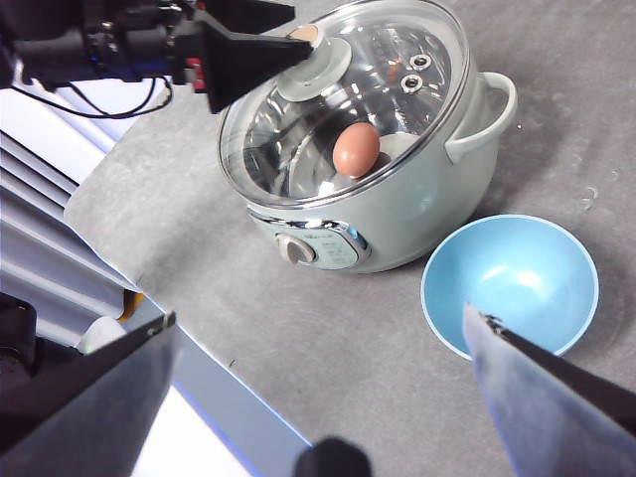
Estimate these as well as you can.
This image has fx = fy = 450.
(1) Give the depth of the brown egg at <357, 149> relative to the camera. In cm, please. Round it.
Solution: ~42cm
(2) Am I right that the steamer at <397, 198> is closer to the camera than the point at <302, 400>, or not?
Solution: yes
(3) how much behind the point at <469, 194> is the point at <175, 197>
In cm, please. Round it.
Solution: ~29cm
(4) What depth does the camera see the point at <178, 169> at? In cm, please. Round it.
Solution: ~70cm
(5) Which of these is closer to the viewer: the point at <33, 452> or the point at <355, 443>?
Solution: the point at <33, 452>
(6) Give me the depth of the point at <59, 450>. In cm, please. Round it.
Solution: ~8cm
